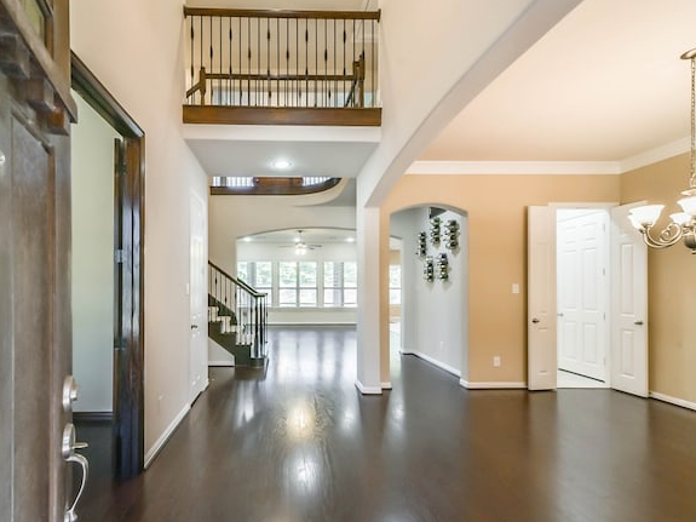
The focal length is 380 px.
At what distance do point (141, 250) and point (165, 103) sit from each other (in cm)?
138

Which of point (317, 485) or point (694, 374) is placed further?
point (694, 374)

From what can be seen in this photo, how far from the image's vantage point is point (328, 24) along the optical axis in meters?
4.99

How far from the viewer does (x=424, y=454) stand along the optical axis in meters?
2.94

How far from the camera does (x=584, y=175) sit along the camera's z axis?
16.3 feet

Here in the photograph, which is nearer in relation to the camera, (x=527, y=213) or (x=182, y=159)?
(x=182, y=159)

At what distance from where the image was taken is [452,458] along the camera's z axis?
288 centimetres

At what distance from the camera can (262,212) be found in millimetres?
6889

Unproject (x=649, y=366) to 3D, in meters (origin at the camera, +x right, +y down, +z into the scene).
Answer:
(3.54, 1.24, 4.51)

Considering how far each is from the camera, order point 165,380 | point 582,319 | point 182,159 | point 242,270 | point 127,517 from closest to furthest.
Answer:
1. point 127,517
2. point 165,380
3. point 182,159
4. point 582,319
5. point 242,270

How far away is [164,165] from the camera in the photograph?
3188 mm

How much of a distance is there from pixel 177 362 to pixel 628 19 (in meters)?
4.18

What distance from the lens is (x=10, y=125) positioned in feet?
1.91

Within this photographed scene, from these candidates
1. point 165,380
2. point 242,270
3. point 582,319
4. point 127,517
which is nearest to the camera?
point 127,517

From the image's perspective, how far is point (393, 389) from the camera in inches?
186

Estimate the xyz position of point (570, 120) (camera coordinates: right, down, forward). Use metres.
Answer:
(2.12, -1.33, 3.71)

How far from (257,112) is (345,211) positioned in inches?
141

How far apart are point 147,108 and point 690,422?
5.56m

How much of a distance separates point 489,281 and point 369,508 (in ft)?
11.0

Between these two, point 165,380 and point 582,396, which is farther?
point 582,396

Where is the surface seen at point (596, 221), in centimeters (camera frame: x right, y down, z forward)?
(345, -55, 538)

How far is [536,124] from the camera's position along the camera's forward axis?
3777 millimetres

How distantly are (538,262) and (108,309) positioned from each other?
15.9 feet
